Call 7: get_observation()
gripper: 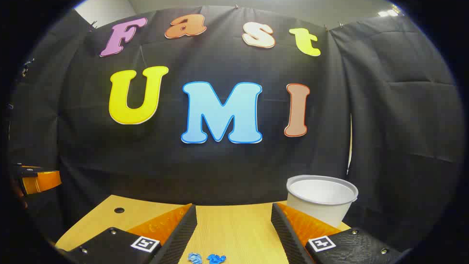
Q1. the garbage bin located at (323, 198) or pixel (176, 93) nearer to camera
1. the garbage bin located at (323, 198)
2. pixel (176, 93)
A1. 1

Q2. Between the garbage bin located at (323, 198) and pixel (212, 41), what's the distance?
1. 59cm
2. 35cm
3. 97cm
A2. 3

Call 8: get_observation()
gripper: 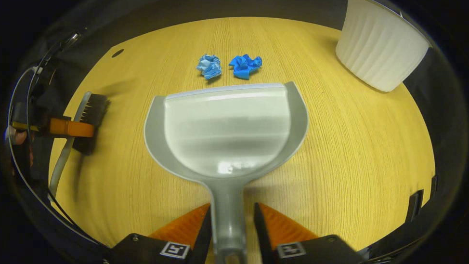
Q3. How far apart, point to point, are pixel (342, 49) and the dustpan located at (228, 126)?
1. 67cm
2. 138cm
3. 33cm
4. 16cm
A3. 3

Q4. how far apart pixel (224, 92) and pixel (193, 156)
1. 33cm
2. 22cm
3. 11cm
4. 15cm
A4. 3

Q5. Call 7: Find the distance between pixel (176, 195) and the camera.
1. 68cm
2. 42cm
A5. 1

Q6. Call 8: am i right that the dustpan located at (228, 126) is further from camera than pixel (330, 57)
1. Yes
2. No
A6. 2

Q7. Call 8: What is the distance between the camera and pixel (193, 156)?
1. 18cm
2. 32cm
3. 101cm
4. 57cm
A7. 1

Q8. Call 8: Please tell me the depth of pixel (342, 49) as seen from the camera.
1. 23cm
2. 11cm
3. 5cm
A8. 1

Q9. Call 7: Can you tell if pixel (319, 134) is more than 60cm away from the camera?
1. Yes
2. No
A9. 1

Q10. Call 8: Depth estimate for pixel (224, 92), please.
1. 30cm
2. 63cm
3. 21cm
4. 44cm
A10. 3

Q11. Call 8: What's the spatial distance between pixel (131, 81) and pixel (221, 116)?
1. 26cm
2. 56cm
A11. 1

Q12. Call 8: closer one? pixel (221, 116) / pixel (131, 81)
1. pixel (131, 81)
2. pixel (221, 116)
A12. 2

